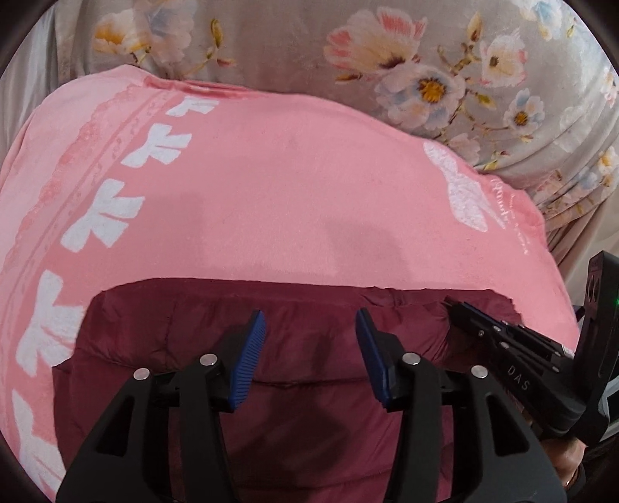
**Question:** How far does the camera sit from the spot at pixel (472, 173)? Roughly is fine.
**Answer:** 53cm

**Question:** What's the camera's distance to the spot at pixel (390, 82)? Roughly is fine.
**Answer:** 39cm

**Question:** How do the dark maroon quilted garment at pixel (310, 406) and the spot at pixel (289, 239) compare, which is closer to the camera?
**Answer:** The dark maroon quilted garment at pixel (310, 406)

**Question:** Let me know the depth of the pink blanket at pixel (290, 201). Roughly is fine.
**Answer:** 28cm

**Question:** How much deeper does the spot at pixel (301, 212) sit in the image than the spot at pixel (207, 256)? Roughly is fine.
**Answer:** 6cm

